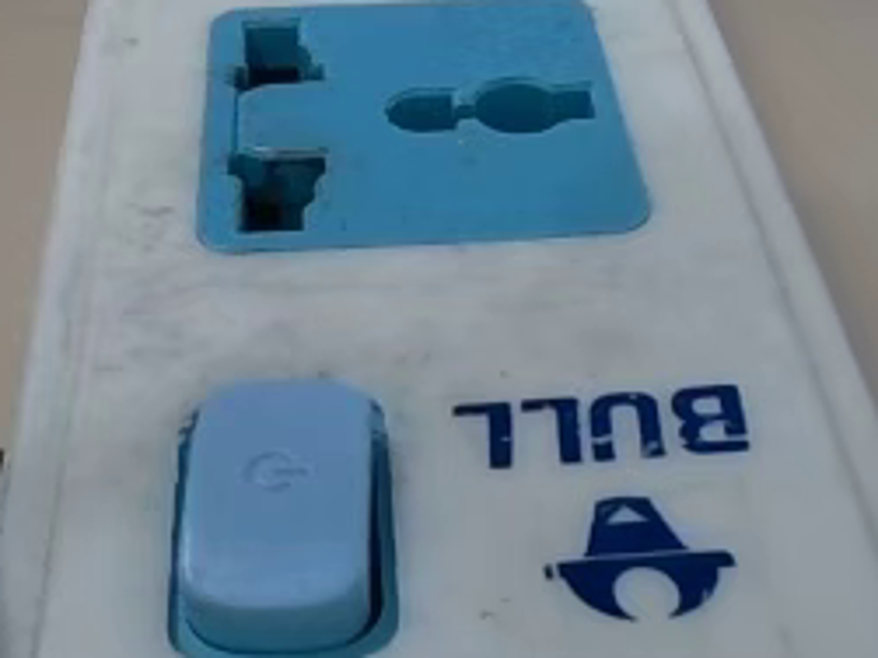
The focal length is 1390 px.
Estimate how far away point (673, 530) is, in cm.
7.6
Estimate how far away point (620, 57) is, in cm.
11.3
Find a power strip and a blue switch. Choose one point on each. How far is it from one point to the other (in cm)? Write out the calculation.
Power strip: pixel (473, 642), depth ≈ 7.2 cm
Blue switch: pixel (288, 495), depth ≈ 7.6 cm
Offset across the image ≈ 1.2 cm
Depth offset = 7.6 - 7.2 = 0.4 cm
Straight-line distance = sqrt(offset across the image^2 + depth offset^2) = sqrt(1.2^2 + 0.4^2) = 1.3 cm
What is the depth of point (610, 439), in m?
0.081
